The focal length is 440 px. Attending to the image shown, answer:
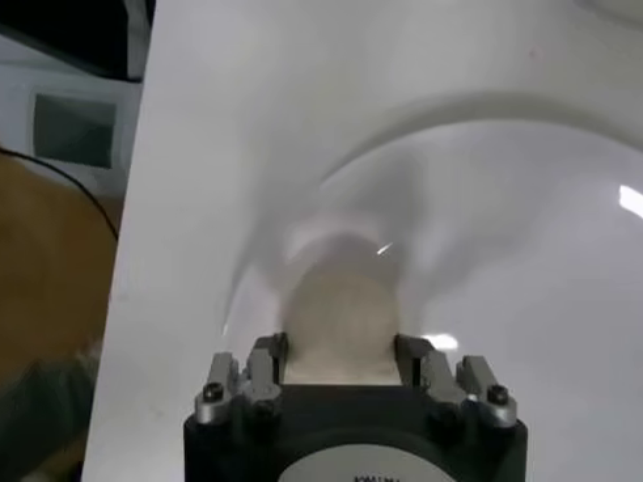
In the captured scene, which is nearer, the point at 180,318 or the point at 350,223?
the point at 350,223

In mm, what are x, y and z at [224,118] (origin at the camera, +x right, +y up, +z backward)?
(-61, 77, -273)

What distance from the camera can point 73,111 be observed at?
0.821m

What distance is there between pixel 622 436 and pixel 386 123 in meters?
0.225

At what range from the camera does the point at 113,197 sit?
0.865 metres

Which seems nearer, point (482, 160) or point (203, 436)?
point (203, 436)

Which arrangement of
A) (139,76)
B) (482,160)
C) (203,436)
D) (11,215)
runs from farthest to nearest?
(11,215) → (139,76) → (482,160) → (203,436)

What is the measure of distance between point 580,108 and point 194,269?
25.2 cm

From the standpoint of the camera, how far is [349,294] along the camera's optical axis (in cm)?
24.9

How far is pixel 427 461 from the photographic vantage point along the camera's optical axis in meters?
0.124

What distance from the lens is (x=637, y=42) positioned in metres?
0.251

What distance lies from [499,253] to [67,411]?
0.964 metres

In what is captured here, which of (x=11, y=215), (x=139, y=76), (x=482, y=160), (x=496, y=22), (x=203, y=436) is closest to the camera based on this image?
(x=203, y=436)

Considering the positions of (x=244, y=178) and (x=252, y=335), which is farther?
(x=244, y=178)

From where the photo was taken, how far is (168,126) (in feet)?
0.908

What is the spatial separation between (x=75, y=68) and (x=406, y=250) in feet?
2.653

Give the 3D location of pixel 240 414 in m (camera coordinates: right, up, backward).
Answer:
(-0.028, -0.060, -0.149)

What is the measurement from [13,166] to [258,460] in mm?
1244

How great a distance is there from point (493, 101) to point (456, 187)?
0.202 feet

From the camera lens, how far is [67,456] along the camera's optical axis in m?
1.020

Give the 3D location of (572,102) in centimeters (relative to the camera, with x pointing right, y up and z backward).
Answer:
(14.7, 8.1, -25.4)

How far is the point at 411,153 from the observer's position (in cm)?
23.8

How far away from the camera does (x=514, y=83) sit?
10.14 inches
